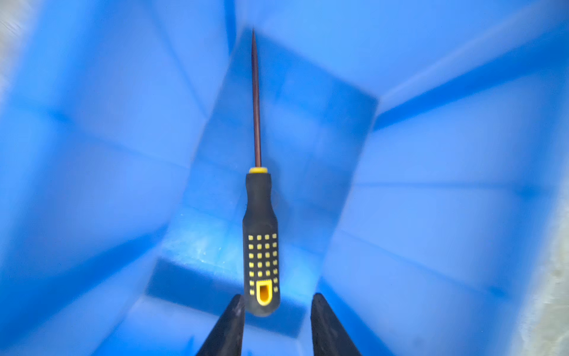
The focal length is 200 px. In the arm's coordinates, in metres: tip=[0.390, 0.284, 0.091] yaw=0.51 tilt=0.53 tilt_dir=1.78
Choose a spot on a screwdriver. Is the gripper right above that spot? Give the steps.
Screwdriver: pixel (260, 241)
Going straight down, the gripper lands at: (270, 270)
Offset right in the picture ≈ -0.007 m
Offset up in the picture ≈ 0.018 m
Picture right, in the arm's axes = (cos(yaw), sin(yaw)) = (cos(0.51), sin(0.51)) = (0.873, 0.488)
Picture up, in the arm's axes = (-sin(yaw), cos(yaw)) = (-0.488, 0.873)
Move = offset right × picture right + offset up × picture up = -0.007 × (0.873, 0.488) + 0.018 × (-0.488, 0.873) = (-0.015, 0.012) m
Goal = tip + move = (0.390, 0.284) + (-0.015, 0.012) = (0.375, 0.296) m
Length of the move = √((-0.015)² + 0.012²) = 0.019 m
Lined up (within 0.02 m)? 0.019 < 0.02, so yes
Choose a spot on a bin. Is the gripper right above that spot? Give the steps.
Bin: pixel (431, 155)
Going straight down, the gripper lands at: (270, 270)
Offset right in the picture ≈ 0.081 m
Offset up in the picture ≈ 0.067 m
Picture right, in the arm's axes = (cos(yaw), sin(yaw)) = (cos(0.51), sin(0.51)) = (0.873, 0.488)
Picture up, in the arm's axes = (-sin(yaw), cos(yaw)) = (-0.488, 0.873)
Move = offset right × picture right + offset up × picture up = 0.081 × (0.873, 0.488) + 0.067 × (-0.488, 0.873) = (0.038, 0.098) m
Goal = tip + move = (0.390, 0.284) + (0.038, 0.098) = (0.428, 0.382) m
Length of the move = √(0.038² + 0.098²) = 0.105 m
Lined up (within 0.02 m)? 0.105 ≥ 0.02, so no
